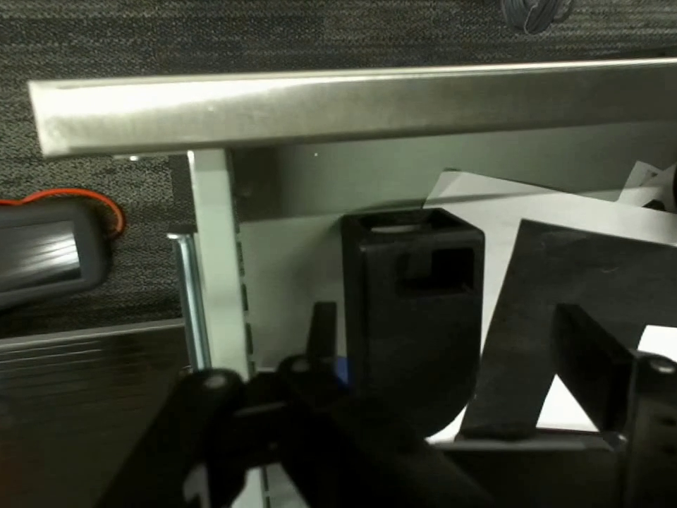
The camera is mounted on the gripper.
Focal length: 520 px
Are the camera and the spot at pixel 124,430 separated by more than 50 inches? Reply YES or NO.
NO
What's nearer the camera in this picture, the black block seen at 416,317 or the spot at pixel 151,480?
spot at pixel 151,480
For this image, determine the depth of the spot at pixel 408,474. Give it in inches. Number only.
3.1
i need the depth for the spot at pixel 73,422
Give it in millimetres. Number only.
548
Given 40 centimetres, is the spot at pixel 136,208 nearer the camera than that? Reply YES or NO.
NO
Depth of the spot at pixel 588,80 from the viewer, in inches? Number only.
5.5
